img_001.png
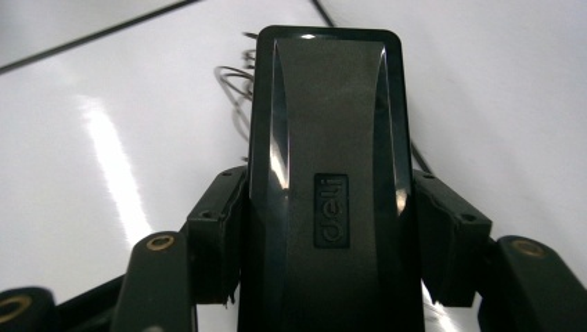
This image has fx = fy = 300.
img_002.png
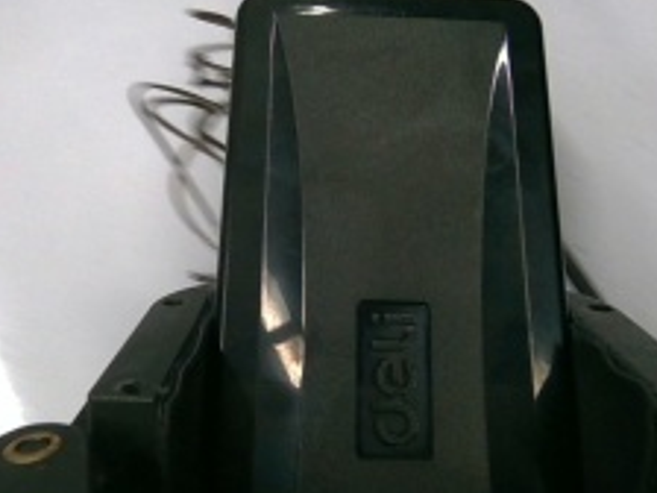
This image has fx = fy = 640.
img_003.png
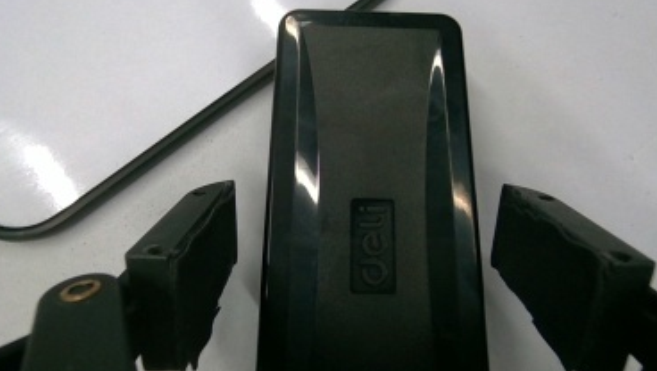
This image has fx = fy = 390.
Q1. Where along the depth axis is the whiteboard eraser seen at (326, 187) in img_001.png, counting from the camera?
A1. 76 millimetres

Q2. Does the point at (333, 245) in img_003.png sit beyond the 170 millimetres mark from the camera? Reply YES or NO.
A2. NO

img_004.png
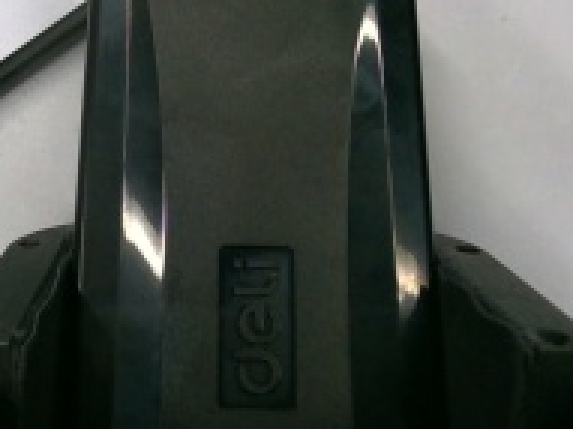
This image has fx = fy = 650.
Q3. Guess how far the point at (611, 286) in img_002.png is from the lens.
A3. 126 millimetres

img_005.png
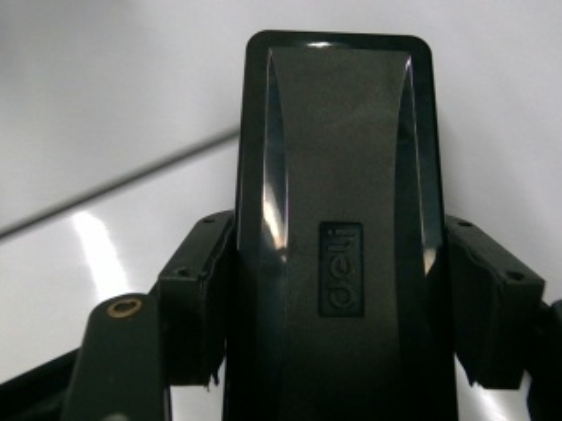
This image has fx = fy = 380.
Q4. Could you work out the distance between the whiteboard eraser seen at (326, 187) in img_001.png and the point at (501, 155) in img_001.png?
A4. 98 millimetres

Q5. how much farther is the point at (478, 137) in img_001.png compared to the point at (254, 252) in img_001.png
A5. 57 millimetres

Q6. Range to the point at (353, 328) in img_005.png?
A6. 71 millimetres

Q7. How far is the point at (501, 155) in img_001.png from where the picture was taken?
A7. 129 millimetres

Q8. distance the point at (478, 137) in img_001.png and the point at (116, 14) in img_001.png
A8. 174 millimetres

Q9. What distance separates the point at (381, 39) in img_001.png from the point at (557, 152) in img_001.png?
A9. 104 millimetres

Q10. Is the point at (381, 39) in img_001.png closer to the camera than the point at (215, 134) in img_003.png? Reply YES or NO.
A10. YES

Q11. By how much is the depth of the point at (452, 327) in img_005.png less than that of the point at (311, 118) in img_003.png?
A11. 22 millimetres

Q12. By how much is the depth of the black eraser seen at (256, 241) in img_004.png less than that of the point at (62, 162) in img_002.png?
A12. 49 millimetres

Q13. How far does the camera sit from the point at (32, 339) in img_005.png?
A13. 112 millimetres

